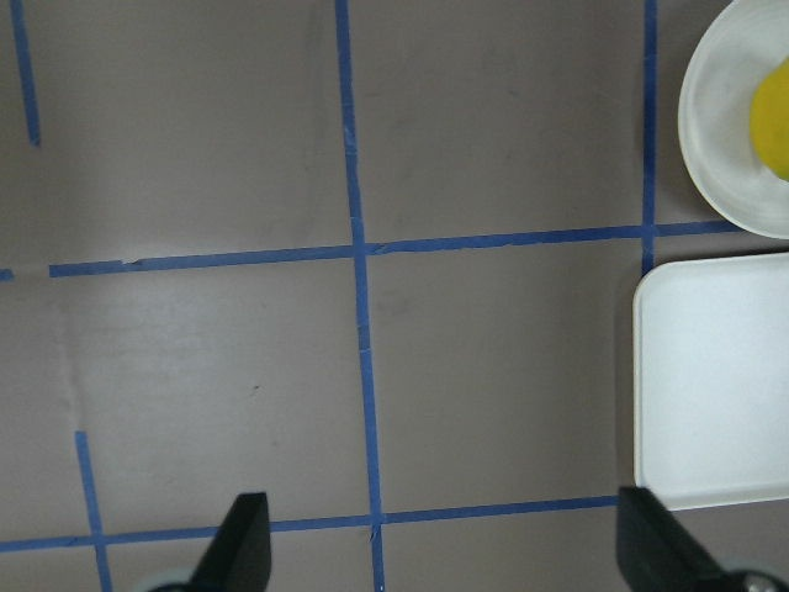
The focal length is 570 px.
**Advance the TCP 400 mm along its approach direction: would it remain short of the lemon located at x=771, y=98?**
no

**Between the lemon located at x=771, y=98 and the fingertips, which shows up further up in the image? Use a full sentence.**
In the image, the lemon located at x=771, y=98 appears further up.

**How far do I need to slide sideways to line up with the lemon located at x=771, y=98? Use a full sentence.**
The left/right gap between the gripper fingers and the lemon located at x=771, y=98 measures 261 mm to the right.

